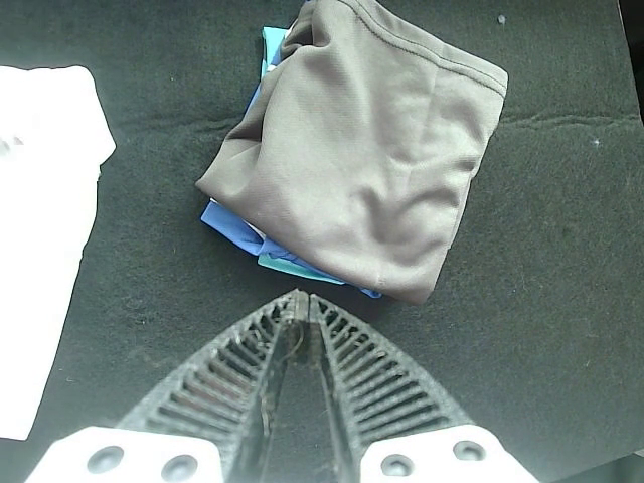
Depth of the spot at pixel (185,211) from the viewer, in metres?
Roughly 0.309 m.
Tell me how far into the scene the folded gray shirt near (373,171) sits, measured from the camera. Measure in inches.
11.7 in or so.
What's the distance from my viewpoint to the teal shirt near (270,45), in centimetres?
Close to 33.0 cm.
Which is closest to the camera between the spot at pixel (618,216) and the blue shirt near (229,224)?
The blue shirt near (229,224) is in front.
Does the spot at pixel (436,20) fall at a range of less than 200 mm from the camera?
no
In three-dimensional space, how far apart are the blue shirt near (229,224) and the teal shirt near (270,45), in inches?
Just about 5.4 in.
